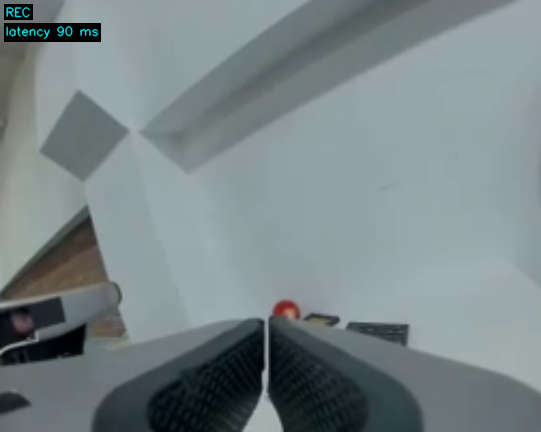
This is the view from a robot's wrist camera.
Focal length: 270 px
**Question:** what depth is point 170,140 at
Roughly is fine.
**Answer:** 93 centimetres.

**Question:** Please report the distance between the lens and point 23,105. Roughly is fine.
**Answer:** 163 centimetres.

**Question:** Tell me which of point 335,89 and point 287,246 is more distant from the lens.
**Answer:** Point 287,246.

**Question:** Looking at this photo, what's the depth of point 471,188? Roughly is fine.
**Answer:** 56 centimetres.

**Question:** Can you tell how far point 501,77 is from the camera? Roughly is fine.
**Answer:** 48 centimetres.

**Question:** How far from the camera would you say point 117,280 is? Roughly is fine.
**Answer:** 95 centimetres.

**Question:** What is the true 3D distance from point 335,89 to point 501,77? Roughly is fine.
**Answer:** 44 centimetres.

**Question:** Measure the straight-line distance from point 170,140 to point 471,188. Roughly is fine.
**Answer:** 96 centimetres.

